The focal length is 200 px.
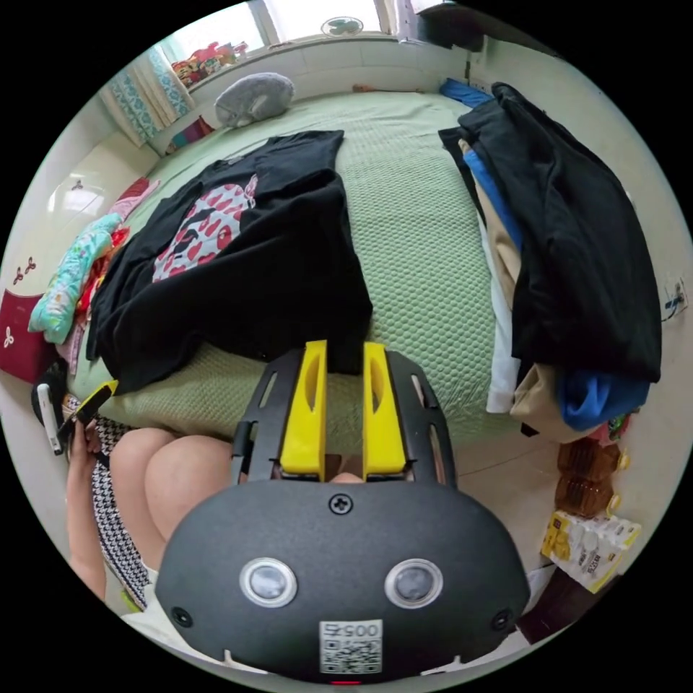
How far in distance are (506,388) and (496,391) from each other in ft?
0.04

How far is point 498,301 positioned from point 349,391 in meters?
0.17

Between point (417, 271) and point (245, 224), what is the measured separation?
0.815ft

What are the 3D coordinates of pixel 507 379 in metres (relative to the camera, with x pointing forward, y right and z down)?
(0.151, 0.148, 0.027)

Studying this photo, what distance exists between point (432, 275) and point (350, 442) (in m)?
0.19

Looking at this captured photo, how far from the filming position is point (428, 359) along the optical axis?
16.7 centimetres

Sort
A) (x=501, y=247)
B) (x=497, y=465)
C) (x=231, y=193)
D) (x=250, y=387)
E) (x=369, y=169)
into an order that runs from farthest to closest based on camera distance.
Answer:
(x=497, y=465) → (x=231, y=193) → (x=369, y=169) → (x=250, y=387) → (x=501, y=247)

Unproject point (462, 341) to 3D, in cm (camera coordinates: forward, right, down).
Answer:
(16.5, 10.4, -0.8)

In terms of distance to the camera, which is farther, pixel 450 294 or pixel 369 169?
pixel 369 169

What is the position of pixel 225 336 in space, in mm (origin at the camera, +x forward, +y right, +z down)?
(183, -124, -15)

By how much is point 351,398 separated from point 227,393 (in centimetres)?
13.1

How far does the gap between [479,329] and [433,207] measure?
0.527ft

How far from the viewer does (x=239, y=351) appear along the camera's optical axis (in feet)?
0.60

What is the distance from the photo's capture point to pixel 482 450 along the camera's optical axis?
1.749 ft

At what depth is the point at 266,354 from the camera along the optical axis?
0.18 meters

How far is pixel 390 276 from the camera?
7.32 inches

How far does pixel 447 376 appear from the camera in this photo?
0.540 feet

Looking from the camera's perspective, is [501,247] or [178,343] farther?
[178,343]

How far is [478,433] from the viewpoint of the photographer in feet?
0.59

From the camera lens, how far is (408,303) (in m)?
0.18

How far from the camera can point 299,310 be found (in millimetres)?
176

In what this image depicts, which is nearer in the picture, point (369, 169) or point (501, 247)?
point (501, 247)

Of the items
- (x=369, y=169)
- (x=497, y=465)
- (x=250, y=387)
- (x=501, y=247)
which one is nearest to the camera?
(x=501, y=247)
